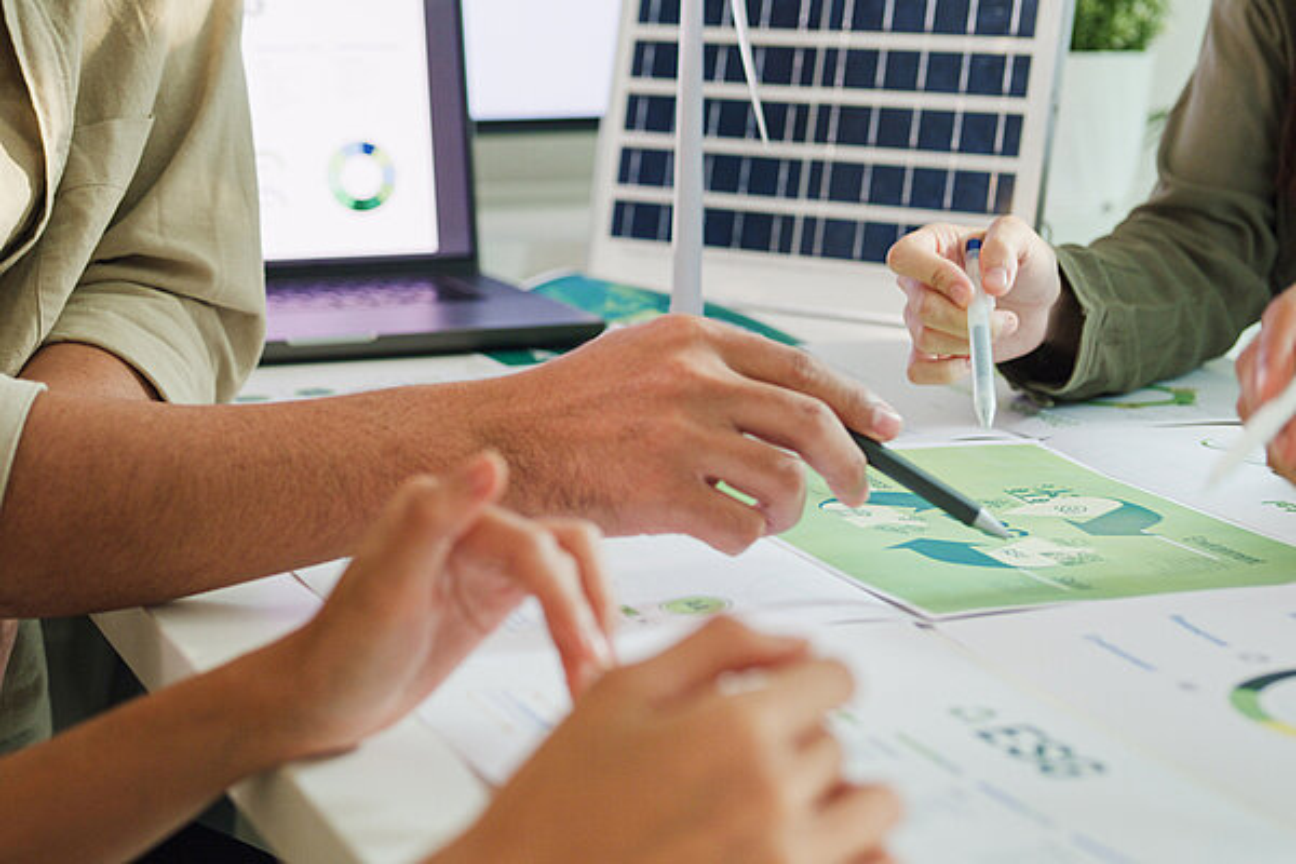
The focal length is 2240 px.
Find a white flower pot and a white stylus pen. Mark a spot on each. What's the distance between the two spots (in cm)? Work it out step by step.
White flower pot: at (1098, 139), depth: about 193.7 cm
White stylus pen: at (981, 340), depth: about 130.7 cm
Difference across the image: about 27.9 cm
Depth difference = 193.7 - 130.7 = 63.0 cm
Distance = sqrt(difference across the image^2 + depth difference^2) = sqrt(27.9^2 + 63.0^2) = 68.9 cm
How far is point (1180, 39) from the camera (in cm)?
218.8
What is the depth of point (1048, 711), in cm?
101.9
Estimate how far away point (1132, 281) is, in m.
1.521
